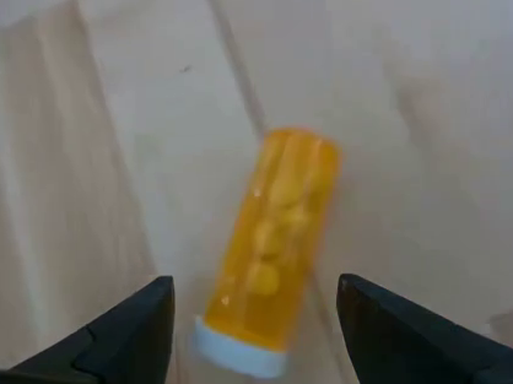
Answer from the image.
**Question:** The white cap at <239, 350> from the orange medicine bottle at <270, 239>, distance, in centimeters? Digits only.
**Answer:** 3

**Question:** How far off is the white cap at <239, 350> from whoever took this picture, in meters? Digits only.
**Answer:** 0.11

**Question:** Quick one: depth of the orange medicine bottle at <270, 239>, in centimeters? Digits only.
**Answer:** 11

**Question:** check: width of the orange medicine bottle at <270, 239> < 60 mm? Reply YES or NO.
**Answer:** YES

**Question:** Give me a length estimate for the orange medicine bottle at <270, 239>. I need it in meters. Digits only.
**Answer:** 0.07

